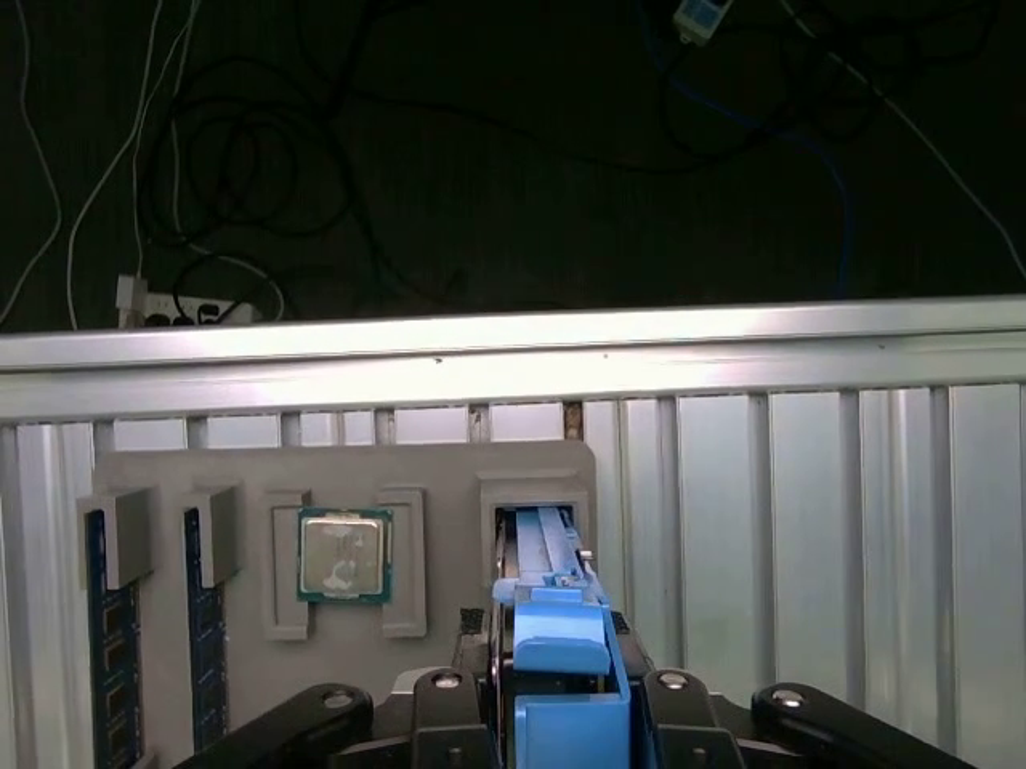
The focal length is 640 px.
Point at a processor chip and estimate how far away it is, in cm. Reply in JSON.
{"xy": [342, 556], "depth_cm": 24.9}
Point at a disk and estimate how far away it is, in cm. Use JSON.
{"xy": [542, 559], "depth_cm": 17.2}
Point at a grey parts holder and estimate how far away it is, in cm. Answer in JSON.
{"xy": [432, 473], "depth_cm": 26.1}
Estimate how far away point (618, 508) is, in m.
0.271
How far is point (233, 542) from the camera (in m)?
0.253
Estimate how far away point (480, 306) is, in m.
1.099
